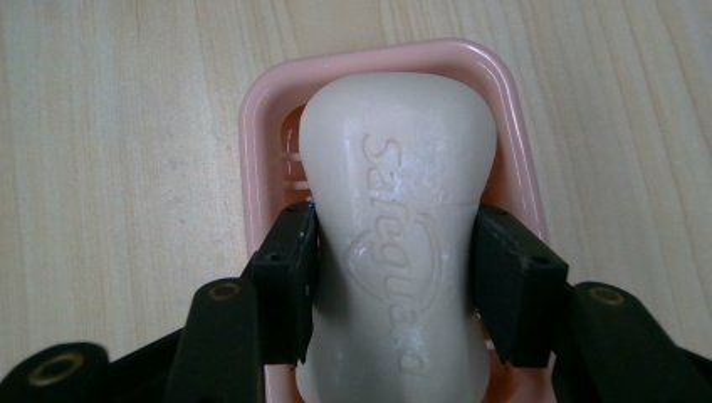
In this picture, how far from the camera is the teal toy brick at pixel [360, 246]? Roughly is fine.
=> This photo doesn't show any teal toy brick.
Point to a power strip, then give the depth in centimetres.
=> I can't see the power strip here.
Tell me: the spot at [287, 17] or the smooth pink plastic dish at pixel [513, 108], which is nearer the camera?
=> The smooth pink plastic dish at pixel [513, 108] is nearer.
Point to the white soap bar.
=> [395, 219]
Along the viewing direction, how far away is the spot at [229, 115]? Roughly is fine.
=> Roughly 15 cm.
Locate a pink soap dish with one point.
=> [504, 83]
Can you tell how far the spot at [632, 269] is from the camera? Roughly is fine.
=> Around 13 cm.
